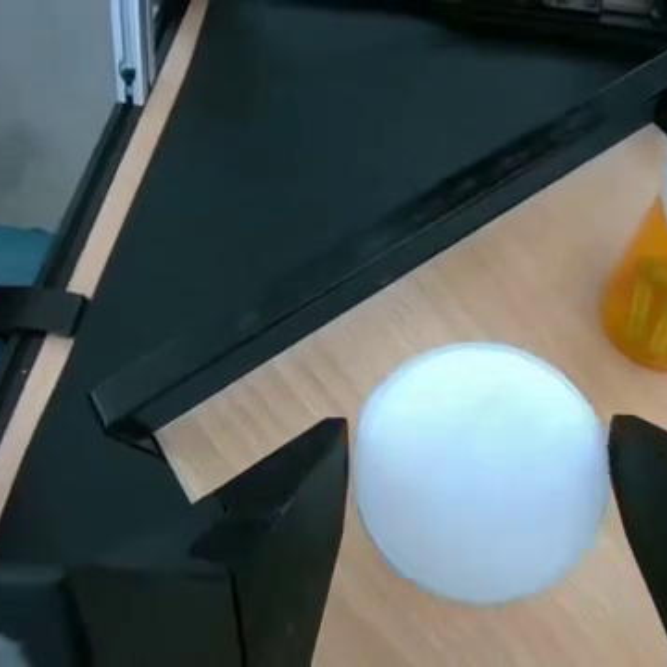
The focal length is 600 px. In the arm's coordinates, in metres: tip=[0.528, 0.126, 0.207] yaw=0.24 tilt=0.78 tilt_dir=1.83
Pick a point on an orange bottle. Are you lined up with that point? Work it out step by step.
Orange bottle: pixel (477, 473)
Spot straight below the gripper: (477, 439)
Gap right in the picture ≈ -0.001 m
Gap up in the picture ≈ -0.008 m
Picture right, in the arm's axes = (cos(yaw), sin(yaw)) = (cos(0.24), sin(0.24)) = (0.971, 0.238)
Picture up, in the arm's axes = (-sin(yaw), cos(yaw)) = (-0.238, 0.971)
Move = gap right × picture right + gap up × picture up = -0.001 × (0.971, 0.238) + (-0.008) × (-0.238, 0.971) = (0.001, -0.008) m
Target = tip + move = (0.528, 0.126) + (0.001, -0.008) = (0.529, 0.118) m
Distance to move = √(0.001² + (-0.008)²) = 0.008 m
Lined up (within 0.02 m)? 0.008 < 0.02, so yes
